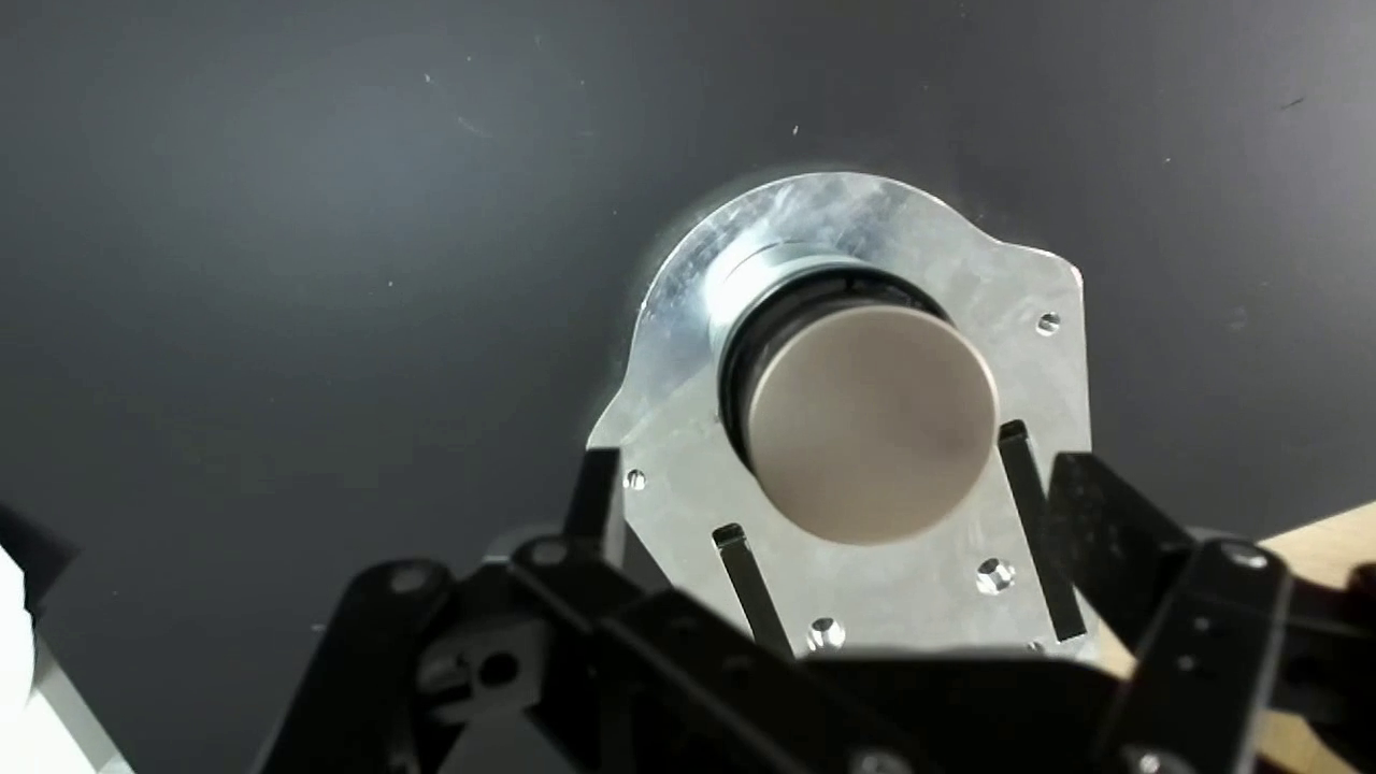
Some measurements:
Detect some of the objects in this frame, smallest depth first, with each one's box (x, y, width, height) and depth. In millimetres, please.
beige round cylinder: [743, 304, 255, 241], 166 mm
silver metal plate: [589, 172, 507, 486], 311 mm

